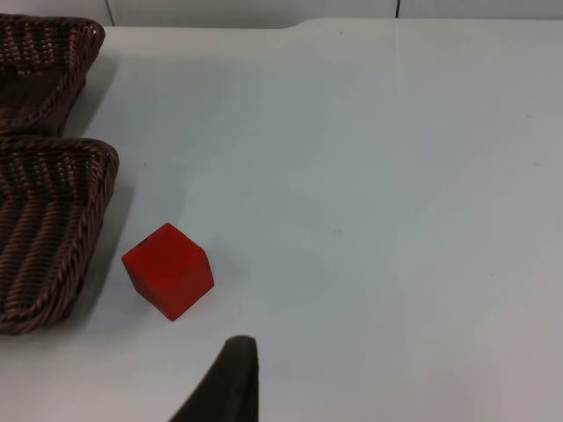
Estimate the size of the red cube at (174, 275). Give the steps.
Real size ≈ 6.6 cm
Edge pixels: (143, 240), (196, 300)
Size in the image = sqrt((196 - 143)^2 + (300 - 240)^2) = 80 px
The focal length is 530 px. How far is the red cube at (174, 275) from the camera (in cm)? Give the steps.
Distance from the camera = focal length * real size / size in the image = 530 * 6.6 / 80 = 43.7 cm
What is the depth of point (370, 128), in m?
0.581
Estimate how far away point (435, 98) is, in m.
0.609
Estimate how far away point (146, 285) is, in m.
0.414
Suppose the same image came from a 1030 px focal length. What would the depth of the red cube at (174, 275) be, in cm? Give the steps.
Distance from the camera = focal length * real size / size in the image = 1030 * 6.6 / 80 = 85.0 cm
